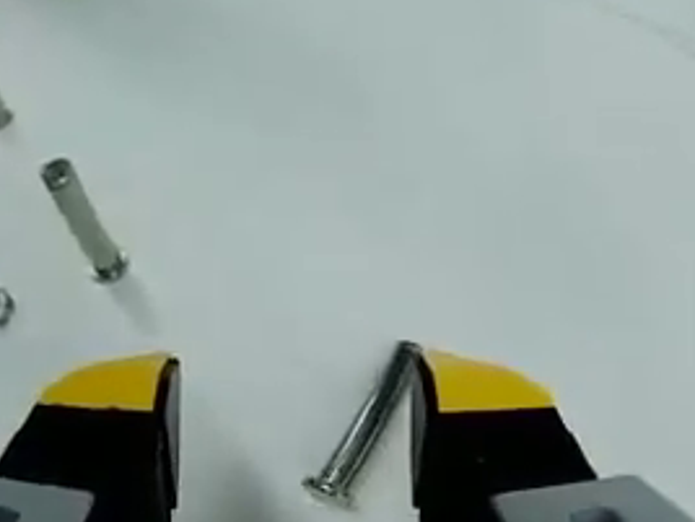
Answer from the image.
### How far into the scene is the point at (99, 68), counting from the camera?
The depth is 28.2 centimeters.

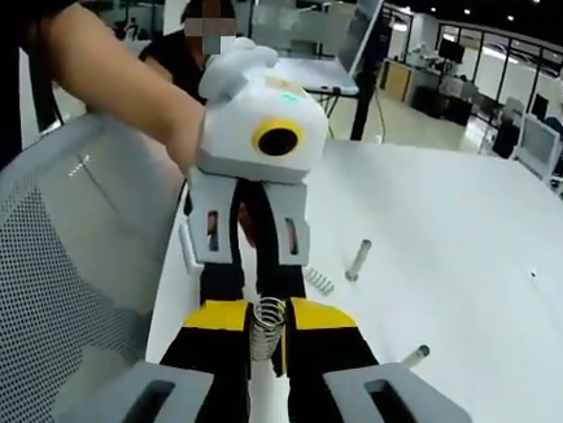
### How far into the scene is the point at (349, 216), counting from the camera?
The depth is 41.6 centimeters.

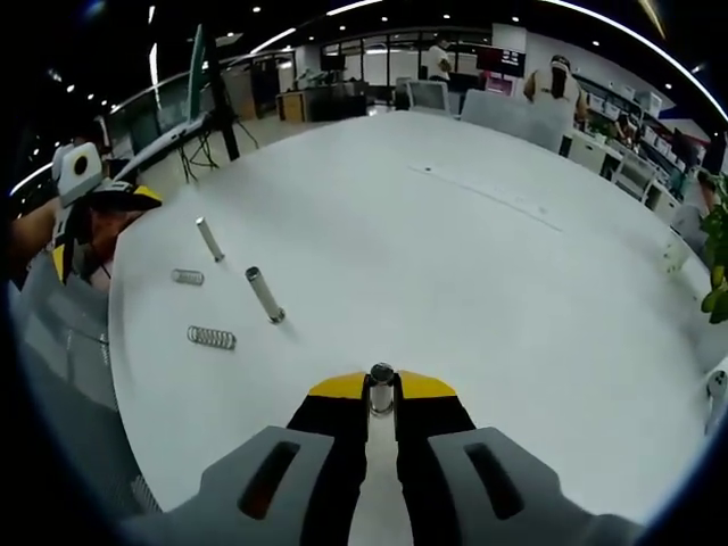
### How far into the scene is the point at (295, 349), counting from the camera?
The depth is 17.8 centimeters.

